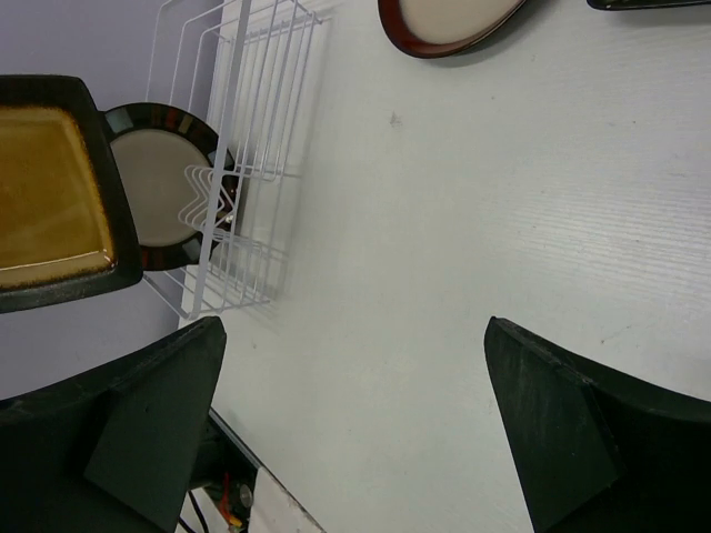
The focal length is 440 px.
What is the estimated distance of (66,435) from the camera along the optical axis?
70 mm

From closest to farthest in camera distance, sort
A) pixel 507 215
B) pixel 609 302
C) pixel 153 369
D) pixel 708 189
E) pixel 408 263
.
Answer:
pixel 153 369 < pixel 708 189 < pixel 609 302 < pixel 507 215 < pixel 408 263

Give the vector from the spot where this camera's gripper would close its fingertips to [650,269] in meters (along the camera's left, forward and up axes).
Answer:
(-0.178, 0.109, 0.018)

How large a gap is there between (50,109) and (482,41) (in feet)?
1.18

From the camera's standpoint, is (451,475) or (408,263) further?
(408,263)

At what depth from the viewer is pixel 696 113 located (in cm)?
24.7

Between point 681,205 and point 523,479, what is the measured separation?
217mm

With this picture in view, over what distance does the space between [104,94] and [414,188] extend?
58.5 cm

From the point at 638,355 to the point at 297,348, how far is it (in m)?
0.36

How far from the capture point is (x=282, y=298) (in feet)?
1.83

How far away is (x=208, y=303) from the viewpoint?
720 millimetres

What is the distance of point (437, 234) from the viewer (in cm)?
38.1

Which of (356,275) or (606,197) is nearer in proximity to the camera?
(606,197)

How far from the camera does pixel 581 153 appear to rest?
0.962 ft

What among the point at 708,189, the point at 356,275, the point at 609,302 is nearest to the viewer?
the point at 708,189

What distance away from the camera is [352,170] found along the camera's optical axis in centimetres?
47.3

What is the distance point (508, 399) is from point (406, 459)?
0.30 meters

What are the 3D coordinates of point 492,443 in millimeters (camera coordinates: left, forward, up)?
(-106, 327, -135)

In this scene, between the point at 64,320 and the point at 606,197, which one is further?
the point at 64,320

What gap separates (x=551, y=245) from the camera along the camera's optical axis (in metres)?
0.30

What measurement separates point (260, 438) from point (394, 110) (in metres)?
0.44

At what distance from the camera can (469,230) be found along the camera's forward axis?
35.6 centimetres

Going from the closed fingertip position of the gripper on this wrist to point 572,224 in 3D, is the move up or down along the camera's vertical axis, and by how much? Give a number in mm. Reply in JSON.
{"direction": "up", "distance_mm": 48}

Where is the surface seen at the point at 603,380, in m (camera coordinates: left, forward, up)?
(-0.051, 0.087, -0.023)

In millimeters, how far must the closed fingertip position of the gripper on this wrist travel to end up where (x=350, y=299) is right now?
312

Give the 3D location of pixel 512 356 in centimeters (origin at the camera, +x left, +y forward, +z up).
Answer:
(-4.5, 12.2, -2.6)

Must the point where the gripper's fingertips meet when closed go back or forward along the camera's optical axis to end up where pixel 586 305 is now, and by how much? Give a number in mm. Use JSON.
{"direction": "forward", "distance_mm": 136}
